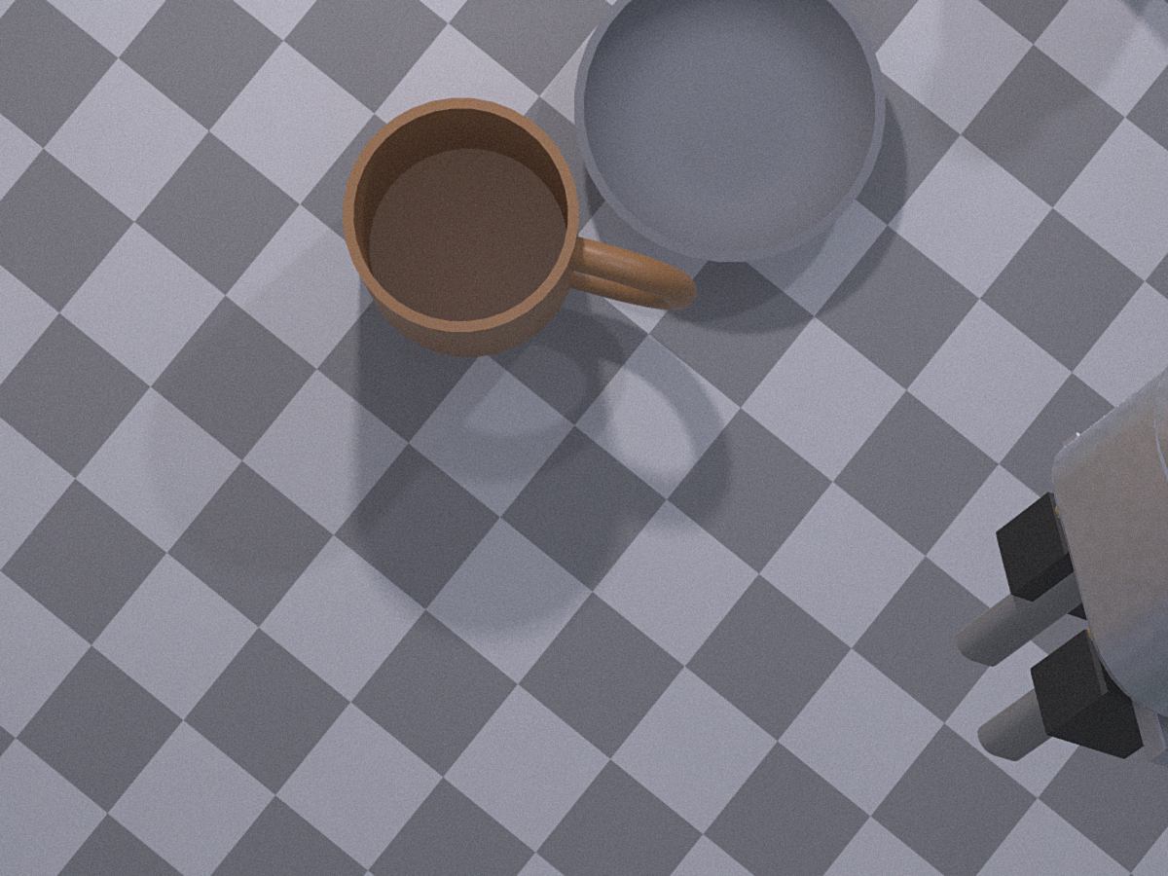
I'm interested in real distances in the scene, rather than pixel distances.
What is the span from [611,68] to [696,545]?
0.146 metres

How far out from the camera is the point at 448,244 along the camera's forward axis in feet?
3.155

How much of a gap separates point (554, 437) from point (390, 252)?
74 millimetres

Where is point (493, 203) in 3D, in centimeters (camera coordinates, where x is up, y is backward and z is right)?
(7.1, -96.3, -2.7)

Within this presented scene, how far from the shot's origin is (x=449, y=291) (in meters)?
0.961

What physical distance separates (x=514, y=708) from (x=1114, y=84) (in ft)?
0.862

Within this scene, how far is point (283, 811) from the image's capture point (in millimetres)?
954

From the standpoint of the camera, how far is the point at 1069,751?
956 mm

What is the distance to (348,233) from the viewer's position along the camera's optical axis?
89.0 centimetres

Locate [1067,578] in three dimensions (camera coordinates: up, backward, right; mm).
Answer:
(-33, -753, 114)

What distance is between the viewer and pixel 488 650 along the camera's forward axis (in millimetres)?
958

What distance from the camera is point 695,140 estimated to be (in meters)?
0.964

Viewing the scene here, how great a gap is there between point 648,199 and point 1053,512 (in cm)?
24.2

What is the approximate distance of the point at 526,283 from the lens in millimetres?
961
